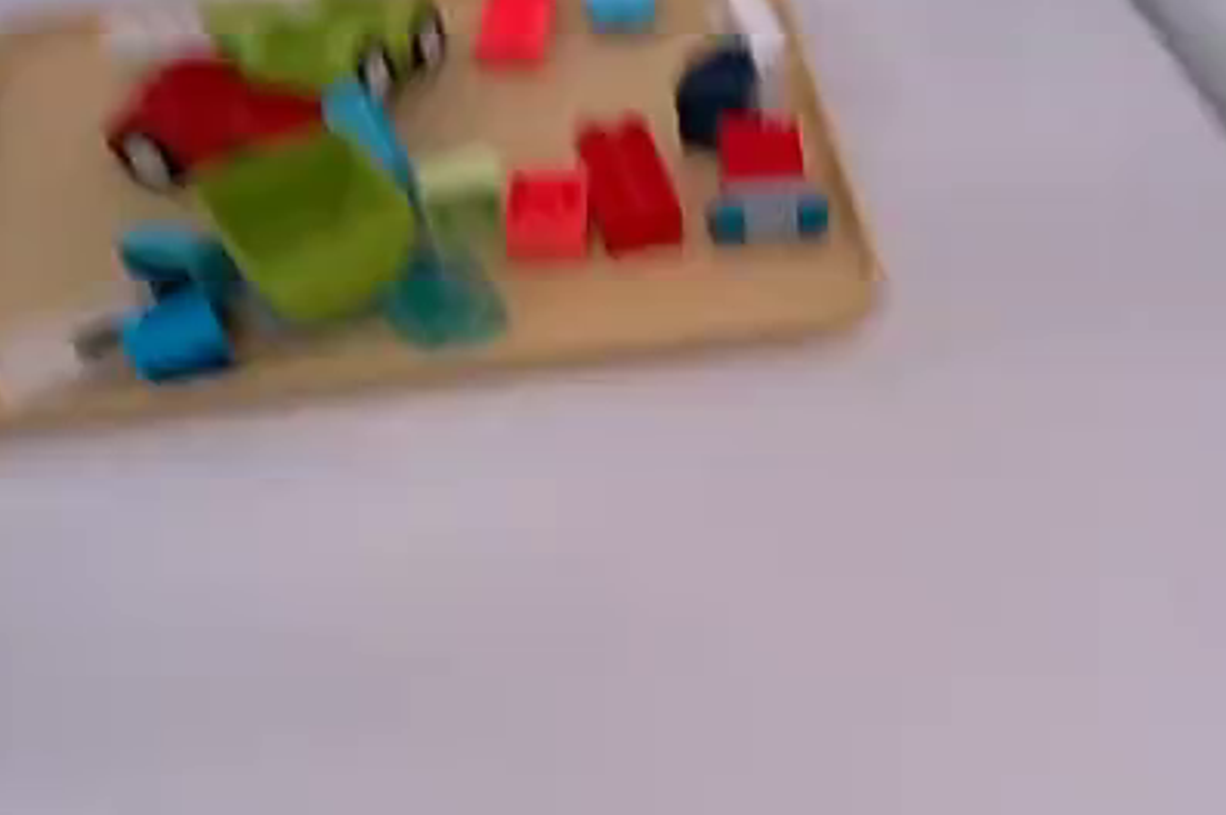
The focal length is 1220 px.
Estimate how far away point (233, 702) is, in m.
0.377
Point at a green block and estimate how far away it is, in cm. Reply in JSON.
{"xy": [313, 226], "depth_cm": 46.9}
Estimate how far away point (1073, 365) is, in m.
0.460
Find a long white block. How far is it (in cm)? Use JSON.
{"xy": [745, 1], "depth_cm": 52.9}
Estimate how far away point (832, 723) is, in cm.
37.3
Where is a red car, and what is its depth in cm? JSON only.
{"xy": [214, 121], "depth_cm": 50.0}
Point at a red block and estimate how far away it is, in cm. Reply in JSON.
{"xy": [631, 189], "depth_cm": 48.1}
